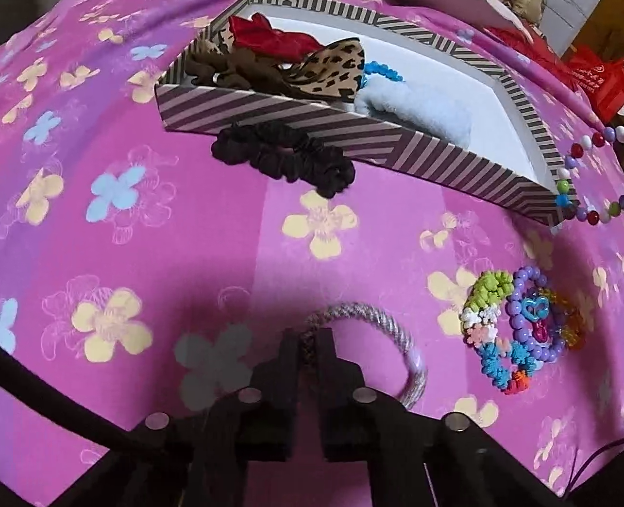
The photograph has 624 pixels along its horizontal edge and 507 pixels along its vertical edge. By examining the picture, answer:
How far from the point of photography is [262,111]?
0.494 ft

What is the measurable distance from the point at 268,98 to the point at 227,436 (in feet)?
0.49

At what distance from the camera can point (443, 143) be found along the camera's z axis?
0.504 ft

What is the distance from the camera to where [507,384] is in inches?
5.28

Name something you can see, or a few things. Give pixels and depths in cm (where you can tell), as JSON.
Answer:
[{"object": "black scrunchie", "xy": [284, 156], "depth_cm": 15.9}, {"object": "grey braided bracelet", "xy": [386, 328]}, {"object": "striped box", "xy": [309, 119], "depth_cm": 15.4}]

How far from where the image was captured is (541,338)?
149 millimetres

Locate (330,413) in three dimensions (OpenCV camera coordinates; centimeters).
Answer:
(0.5, 4.3, 7.2)

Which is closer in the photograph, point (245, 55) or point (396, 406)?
point (396, 406)

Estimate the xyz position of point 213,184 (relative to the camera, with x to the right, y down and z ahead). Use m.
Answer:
(-0.054, -0.038, 0.157)

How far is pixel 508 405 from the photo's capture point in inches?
5.22

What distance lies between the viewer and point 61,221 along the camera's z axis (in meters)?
0.13

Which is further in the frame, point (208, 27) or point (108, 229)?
point (208, 27)

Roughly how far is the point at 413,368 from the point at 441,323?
3.1 centimetres

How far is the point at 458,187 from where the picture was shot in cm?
18.9

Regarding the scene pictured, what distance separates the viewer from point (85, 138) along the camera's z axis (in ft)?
0.50

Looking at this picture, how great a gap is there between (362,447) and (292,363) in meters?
0.04

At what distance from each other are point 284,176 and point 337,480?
0.523 ft

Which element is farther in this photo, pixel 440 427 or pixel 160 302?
pixel 160 302
